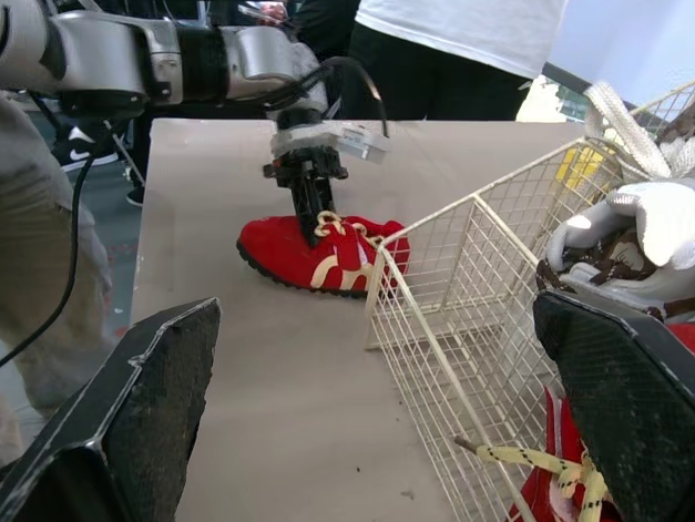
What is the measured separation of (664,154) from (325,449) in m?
0.267

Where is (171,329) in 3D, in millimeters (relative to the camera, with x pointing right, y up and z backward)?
(-31, -12, -76)

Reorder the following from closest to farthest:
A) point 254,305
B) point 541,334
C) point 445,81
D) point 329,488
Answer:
1. point 541,334
2. point 329,488
3. point 254,305
4. point 445,81

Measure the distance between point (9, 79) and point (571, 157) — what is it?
0.379 m

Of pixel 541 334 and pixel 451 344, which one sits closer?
pixel 541 334

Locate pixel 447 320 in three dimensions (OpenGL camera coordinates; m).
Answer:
(0.084, -0.051, -0.367)

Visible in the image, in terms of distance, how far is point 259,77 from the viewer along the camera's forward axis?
361 mm

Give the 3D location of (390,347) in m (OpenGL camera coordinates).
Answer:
(0.035, -0.070, -0.349)

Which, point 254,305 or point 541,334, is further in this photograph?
point 254,305

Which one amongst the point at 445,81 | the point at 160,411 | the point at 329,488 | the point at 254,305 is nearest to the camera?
the point at 160,411

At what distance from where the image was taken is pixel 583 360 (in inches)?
3.28

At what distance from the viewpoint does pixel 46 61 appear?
0.290 m

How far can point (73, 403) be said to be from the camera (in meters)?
0.061

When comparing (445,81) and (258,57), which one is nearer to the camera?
(258,57)

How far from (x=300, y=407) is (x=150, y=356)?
0.834ft

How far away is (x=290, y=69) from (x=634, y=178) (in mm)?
274

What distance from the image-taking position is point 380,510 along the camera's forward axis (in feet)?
0.853

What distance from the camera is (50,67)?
0.965 ft

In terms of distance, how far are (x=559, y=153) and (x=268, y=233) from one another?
0.765 ft

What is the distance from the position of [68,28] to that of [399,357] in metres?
0.341

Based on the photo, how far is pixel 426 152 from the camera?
24.26 inches

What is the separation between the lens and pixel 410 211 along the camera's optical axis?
492 mm

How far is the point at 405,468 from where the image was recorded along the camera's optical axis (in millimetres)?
279
